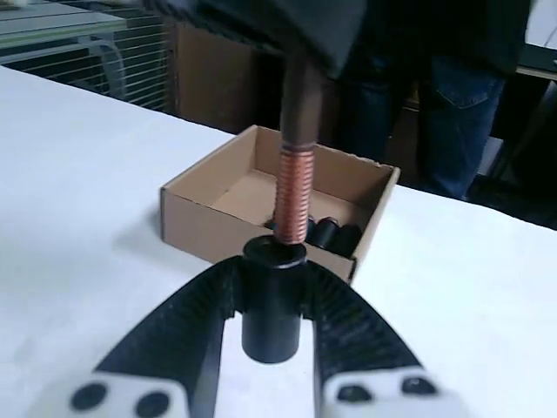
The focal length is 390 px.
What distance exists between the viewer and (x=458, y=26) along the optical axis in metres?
0.74

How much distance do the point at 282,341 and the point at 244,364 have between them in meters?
0.12

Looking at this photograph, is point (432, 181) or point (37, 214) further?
point (432, 181)

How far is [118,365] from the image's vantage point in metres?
0.09

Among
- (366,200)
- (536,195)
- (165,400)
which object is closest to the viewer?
(165,400)

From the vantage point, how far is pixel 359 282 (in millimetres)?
327

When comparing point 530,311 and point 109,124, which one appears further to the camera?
point 109,124

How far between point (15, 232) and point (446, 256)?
376 mm

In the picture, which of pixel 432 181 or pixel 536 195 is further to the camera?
pixel 536 195

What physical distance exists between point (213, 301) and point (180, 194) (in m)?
0.22

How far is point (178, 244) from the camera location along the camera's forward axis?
1.037ft

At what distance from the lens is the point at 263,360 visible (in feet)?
0.46

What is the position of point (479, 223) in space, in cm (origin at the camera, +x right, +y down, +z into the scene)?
(21.6, 1.6, 44.0)

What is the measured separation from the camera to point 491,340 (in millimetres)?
294

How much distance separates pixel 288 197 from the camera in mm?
121

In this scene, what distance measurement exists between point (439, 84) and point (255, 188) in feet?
1.87

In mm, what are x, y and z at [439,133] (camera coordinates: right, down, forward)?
(335, -165, 861)

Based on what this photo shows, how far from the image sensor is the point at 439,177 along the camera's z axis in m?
0.92

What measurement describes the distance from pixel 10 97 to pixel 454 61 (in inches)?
30.10

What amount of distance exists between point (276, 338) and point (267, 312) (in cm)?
1.2

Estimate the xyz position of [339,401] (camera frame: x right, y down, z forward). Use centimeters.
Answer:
(1.0, 3.7, 7.6)

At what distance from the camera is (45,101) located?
1.822 feet

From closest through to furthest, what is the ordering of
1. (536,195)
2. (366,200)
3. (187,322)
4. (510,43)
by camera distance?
(187,322) < (366,200) < (510,43) < (536,195)
